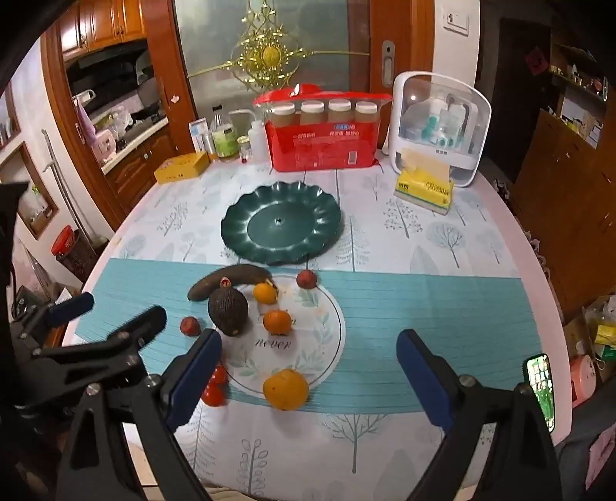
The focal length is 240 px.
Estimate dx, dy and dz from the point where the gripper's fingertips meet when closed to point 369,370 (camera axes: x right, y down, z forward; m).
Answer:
(0.081, 0.106, 0.160)

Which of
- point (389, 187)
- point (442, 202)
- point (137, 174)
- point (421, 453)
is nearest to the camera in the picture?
point (421, 453)

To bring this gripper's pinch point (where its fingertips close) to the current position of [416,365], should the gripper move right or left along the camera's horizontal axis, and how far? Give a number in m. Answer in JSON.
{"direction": "right", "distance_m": 0.049}

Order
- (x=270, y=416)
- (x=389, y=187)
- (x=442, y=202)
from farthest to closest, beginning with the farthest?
(x=389, y=187) > (x=442, y=202) > (x=270, y=416)

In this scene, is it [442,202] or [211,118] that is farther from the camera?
[211,118]

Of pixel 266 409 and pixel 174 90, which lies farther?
pixel 174 90

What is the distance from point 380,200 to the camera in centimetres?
50.2

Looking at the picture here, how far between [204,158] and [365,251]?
2.042ft

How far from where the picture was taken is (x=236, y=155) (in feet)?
2.273

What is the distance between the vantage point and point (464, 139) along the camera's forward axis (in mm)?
427

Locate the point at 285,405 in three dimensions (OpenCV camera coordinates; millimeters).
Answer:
(-27, 158, 231)

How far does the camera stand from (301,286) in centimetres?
37.0

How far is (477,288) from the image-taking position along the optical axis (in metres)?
0.325

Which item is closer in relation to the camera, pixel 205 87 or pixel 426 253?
pixel 426 253

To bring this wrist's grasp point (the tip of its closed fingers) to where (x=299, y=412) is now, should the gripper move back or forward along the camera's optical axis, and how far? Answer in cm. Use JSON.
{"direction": "forward", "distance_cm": 13.8}

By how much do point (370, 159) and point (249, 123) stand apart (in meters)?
0.389

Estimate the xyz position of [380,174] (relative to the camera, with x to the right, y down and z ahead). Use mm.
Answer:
(188, -240, 569)

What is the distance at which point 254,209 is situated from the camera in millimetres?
508

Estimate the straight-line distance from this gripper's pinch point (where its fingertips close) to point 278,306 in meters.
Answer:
0.253

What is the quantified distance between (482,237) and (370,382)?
0.364m

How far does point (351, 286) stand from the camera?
0.377 meters

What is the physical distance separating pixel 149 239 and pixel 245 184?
0.297 m

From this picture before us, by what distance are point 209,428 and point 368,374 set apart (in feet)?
0.803

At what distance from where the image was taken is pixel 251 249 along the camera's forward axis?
442 millimetres

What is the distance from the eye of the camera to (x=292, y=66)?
0.527 meters

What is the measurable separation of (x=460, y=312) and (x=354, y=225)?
26.3 cm

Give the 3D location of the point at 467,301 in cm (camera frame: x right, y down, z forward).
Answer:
(25.7, 5.9, 31.7)
